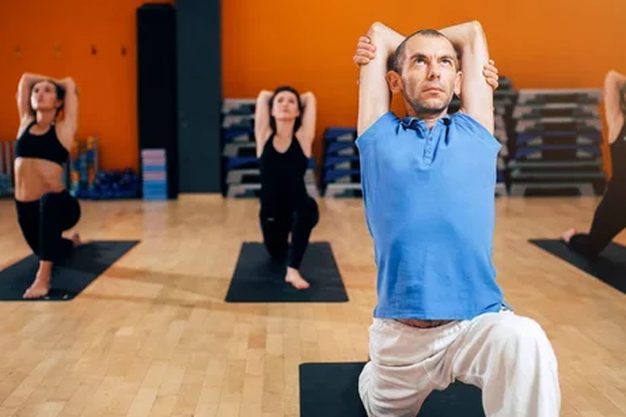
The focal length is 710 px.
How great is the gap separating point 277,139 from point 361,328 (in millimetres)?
1378

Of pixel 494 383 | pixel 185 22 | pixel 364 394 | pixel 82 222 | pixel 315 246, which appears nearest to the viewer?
pixel 494 383

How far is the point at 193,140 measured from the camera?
23.5 ft

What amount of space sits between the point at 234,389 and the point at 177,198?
4.91 m

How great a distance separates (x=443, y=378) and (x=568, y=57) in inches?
262

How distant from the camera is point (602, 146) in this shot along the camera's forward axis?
7.59 m

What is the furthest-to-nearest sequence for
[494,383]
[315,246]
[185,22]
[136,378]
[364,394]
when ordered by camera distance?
1. [185,22]
2. [315,246]
3. [136,378]
4. [364,394]
5. [494,383]

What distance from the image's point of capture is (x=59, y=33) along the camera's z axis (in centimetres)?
727

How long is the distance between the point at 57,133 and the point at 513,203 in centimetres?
439

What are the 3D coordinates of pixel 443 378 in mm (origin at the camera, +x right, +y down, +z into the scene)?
(304, 395, 1674)

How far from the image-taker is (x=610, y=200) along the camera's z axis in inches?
160

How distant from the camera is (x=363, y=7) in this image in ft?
24.3

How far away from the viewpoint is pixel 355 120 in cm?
761

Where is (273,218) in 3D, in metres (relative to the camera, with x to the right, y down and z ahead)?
(-0.22, 0.05, 4.06)

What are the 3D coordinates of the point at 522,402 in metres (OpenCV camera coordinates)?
(0.41, 0.38, 1.40)

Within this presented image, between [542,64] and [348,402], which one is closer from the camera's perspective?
[348,402]

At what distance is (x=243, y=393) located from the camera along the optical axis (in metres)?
2.33

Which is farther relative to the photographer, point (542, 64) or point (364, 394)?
point (542, 64)

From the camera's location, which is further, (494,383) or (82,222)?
(82,222)

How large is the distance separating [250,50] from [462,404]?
585 cm

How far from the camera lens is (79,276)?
3874 millimetres

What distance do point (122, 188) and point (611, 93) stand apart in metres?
4.85

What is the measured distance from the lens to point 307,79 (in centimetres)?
750
